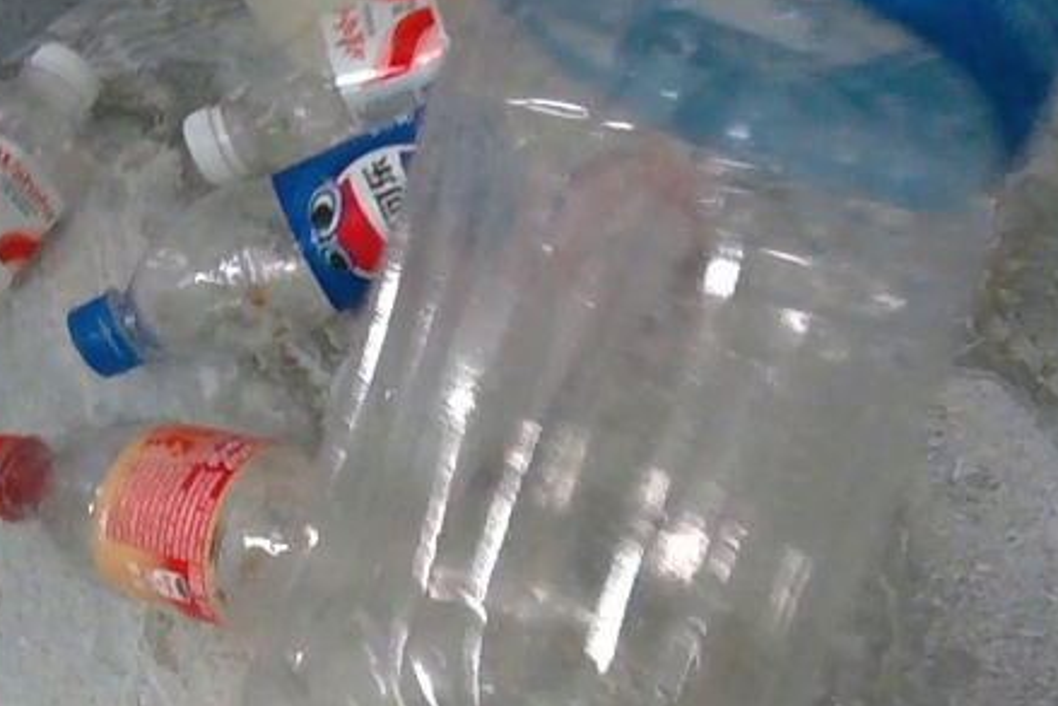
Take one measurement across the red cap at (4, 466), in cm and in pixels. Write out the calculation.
Physical span ≈ 3.0 cm
Opposite edges: (4, 434), (4, 519)
Span in pixels = 519 - 434 = 85 px
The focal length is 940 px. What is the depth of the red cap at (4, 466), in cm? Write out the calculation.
Depth = focal length · physical span / span in pixels = 940 · 3.0 / 85 = 33.2 cm
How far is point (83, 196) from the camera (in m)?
0.472
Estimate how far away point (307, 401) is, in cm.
36.9
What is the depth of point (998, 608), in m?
0.271
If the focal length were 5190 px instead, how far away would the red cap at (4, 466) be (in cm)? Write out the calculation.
Depth = focal length · physical span / span in pixels = 5190 · 3.0 / 85 = 183.2 cm
